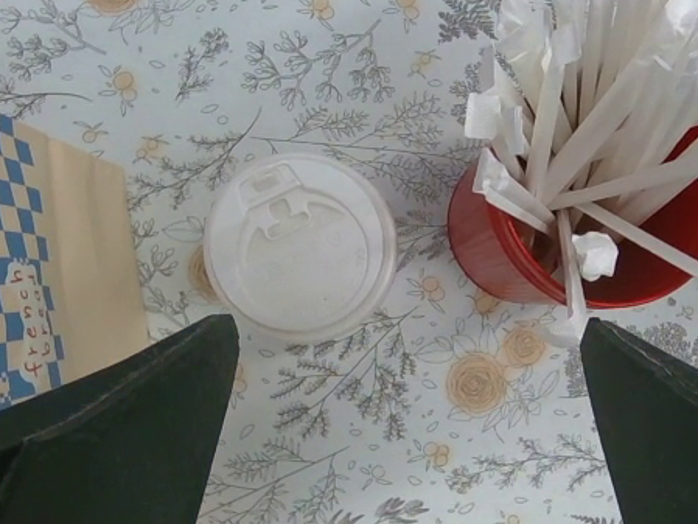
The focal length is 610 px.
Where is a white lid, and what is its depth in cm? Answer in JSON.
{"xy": [300, 234], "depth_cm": 27.5}
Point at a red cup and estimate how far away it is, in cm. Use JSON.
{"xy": [678, 226], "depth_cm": 28.4}
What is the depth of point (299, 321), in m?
0.27
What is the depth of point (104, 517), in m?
0.09
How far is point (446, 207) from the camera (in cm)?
40.7
